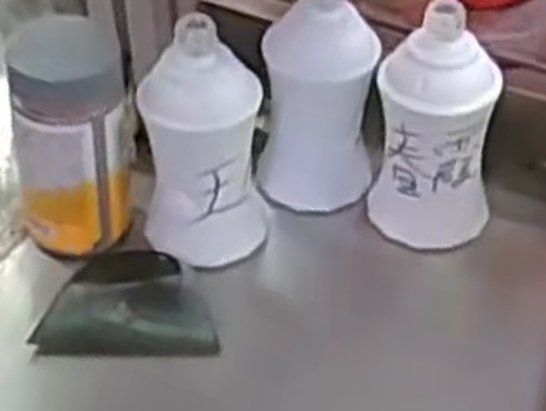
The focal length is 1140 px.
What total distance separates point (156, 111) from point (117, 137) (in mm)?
26

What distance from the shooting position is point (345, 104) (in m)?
0.559

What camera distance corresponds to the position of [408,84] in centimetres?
51.3

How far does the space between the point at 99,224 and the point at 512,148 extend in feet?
0.742

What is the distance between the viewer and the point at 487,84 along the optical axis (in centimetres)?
52.0

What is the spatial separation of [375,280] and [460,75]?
0.387 ft

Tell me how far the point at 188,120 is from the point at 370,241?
12.0 cm

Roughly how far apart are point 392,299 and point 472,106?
110mm

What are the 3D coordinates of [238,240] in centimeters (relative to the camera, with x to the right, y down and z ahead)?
(-1.7, 1.7, 55.5)

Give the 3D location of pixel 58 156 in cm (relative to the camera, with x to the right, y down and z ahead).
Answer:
(-9.8, -2.2, 51.7)

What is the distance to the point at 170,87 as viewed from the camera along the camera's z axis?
19.99 inches

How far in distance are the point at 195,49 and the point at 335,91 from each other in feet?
0.274

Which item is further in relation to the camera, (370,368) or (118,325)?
(370,368)

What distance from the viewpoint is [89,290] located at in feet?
1.742

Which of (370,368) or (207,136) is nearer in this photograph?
(207,136)

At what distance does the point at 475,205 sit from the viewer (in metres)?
0.566

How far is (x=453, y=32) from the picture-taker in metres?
0.508

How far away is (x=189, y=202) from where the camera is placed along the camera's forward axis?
0.533 meters

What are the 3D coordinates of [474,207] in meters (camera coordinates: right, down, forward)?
(0.100, 0.001, 0.564)

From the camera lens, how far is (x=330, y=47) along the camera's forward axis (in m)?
0.540
